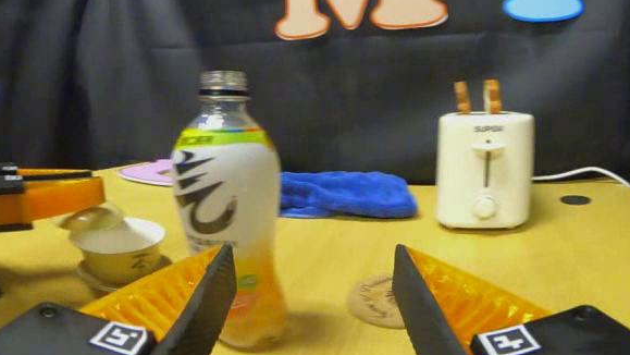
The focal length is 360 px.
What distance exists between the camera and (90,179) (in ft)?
0.953

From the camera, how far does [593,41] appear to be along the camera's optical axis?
1.631 ft

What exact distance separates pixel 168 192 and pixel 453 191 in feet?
1.820

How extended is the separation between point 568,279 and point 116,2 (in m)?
1.336

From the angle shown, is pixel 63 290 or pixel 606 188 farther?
pixel 606 188

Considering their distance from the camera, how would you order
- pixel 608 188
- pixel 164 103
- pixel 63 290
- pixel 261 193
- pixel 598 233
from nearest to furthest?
pixel 261 193
pixel 63 290
pixel 598 233
pixel 608 188
pixel 164 103

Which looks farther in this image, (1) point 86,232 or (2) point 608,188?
(2) point 608,188

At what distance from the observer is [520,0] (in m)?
0.533

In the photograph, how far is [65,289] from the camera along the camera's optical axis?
0.901 feet

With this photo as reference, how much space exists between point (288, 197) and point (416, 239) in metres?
0.218

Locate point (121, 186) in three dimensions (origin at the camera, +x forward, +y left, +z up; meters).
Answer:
(0.707, 0.434, -0.046)

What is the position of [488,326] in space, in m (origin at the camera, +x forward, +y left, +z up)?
(0.089, -0.050, -0.055)

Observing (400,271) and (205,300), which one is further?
(400,271)

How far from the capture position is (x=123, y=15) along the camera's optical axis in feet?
2.949

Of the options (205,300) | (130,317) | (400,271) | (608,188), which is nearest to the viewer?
(130,317)

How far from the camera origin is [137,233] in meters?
0.301

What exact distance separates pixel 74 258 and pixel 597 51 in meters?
0.967

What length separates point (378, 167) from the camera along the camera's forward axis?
78.3 cm

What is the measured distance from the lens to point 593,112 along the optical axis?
547 millimetres

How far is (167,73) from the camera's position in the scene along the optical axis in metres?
0.930

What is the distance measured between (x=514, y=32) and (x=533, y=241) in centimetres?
48.2

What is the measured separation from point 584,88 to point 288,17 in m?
0.684

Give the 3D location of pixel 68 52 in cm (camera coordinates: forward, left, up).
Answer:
(87.1, 82.7, 40.3)
